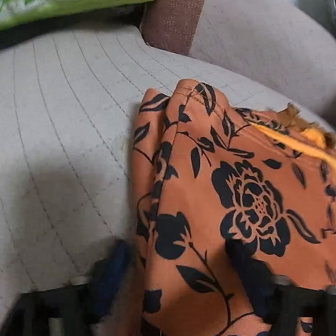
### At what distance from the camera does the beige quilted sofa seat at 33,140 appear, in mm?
135mm

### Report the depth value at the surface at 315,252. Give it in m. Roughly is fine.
0.12m

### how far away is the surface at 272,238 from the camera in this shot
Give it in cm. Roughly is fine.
12cm

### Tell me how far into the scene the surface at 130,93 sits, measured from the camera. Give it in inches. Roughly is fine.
7in

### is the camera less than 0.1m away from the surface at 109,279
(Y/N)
Y

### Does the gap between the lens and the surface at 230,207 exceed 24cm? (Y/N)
N

